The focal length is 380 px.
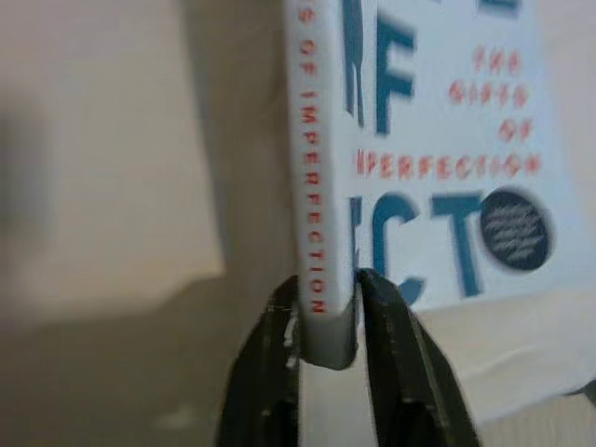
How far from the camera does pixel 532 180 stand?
0.150m

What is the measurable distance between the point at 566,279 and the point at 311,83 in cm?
13.7

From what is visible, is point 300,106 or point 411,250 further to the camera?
point 411,250

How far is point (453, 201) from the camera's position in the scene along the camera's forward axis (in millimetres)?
138

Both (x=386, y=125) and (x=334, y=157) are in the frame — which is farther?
(x=386, y=125)

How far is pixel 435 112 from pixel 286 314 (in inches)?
3.90

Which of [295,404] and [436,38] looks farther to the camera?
[436,38]

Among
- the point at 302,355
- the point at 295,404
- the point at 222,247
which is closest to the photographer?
the point at 295,404

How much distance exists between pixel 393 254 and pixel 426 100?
0.058 m

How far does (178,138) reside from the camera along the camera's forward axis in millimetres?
109

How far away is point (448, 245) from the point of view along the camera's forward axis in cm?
13.4

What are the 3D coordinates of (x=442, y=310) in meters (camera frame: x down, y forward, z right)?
(0.033, 0.143, 0.053)

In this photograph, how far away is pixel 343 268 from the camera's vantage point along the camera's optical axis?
8.5 cm

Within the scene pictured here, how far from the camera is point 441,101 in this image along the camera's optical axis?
0.139 meters

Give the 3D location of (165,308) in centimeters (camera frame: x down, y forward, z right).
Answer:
(2.3, 10.4, -3.7)

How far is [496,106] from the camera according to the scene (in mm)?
148

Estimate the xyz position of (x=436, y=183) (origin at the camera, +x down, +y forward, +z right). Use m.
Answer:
(-0.014, 0.136, 0.048)

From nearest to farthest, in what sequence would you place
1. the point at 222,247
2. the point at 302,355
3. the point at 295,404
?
the point at 295,404 → the point at 302,355 → the point at 222,247

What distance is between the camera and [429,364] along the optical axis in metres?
0.074

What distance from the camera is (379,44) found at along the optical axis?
0.125 meters

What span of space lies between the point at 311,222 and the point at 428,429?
4.4cm

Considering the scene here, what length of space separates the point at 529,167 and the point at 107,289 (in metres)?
0.155
